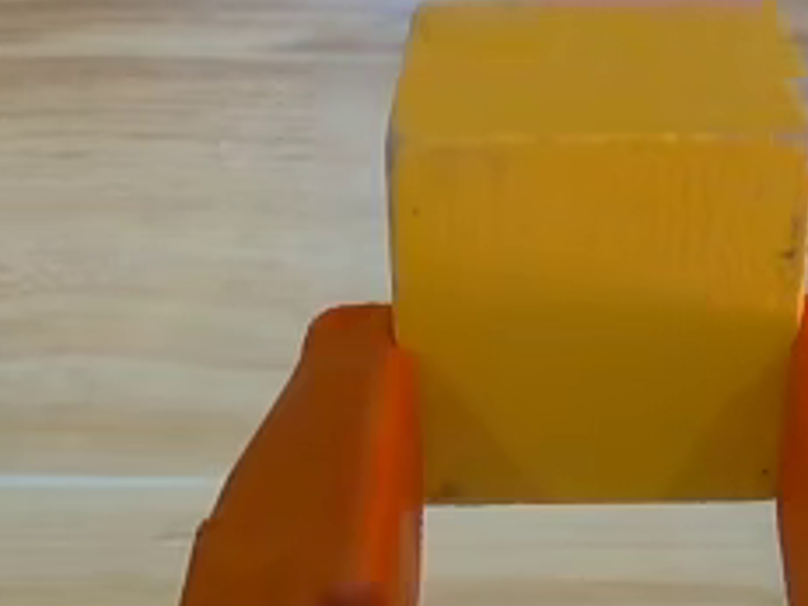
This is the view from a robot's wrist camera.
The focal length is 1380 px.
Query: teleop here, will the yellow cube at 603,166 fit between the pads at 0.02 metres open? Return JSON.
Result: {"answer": false}
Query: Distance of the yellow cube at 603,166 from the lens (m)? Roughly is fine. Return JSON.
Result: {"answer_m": 0.13}
